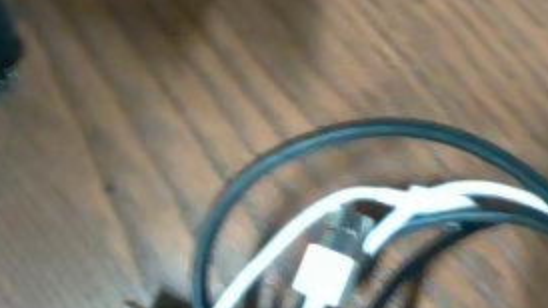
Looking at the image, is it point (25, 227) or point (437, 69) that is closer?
point (437, 69)

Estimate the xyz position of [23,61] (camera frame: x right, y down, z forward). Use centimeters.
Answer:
(-7.7, -2.8, 22.7)

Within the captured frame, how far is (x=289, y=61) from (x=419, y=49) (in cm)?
4.0

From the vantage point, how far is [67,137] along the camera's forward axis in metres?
0.217

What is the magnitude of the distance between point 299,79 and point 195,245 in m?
0.059

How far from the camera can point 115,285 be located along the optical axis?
20.2 cm

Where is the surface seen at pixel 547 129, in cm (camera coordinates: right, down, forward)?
(7.9, -0.8, 18.0)

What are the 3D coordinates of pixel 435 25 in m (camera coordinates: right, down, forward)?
(0.049, -0.039, 0.196)

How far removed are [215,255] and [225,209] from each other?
0.014m

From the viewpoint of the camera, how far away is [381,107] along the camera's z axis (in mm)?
194

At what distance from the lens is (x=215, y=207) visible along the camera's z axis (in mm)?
199

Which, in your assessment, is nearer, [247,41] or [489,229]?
[489,229]

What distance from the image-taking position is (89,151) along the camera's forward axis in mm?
214

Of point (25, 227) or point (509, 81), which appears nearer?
point (509, 81)

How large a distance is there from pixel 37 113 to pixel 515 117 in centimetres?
14.7

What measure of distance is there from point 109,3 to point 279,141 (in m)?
0.072

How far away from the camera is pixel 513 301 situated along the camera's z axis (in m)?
0.171

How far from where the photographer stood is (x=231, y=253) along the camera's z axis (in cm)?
19.5

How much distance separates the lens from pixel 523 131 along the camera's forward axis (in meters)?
0.182

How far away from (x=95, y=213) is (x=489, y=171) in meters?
0.119

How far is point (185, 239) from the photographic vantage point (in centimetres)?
20.0
